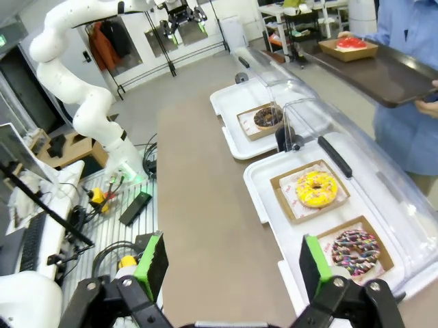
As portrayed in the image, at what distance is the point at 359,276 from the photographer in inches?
14.09

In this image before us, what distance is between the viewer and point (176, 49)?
388.2 centimetres

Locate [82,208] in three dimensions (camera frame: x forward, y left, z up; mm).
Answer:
(930, 577, -164)

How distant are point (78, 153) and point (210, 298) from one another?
7.942ft

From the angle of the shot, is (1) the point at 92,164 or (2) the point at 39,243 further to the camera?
(1) the point at 92,164

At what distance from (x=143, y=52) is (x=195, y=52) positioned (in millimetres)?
904

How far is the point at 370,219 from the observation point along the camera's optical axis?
0.448 metres

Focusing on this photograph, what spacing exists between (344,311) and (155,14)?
4.326 m

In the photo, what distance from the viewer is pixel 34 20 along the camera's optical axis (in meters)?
2.658

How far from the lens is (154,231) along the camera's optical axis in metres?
0.805

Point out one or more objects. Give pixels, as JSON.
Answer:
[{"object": "red donut", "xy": [350, 43]}]

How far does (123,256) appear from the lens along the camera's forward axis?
0.767 meters

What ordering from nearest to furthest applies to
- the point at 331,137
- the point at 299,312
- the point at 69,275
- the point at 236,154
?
the point at 299,312 < the point at 331,137 < the point at 236,154 < the point at 69,275

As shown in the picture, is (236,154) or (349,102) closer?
(236,154)

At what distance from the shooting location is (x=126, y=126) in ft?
10.205

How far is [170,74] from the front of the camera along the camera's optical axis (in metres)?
3.969

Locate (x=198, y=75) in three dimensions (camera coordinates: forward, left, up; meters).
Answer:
(3.510, 0.308, 1.393)

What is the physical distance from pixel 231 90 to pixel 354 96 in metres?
1.801
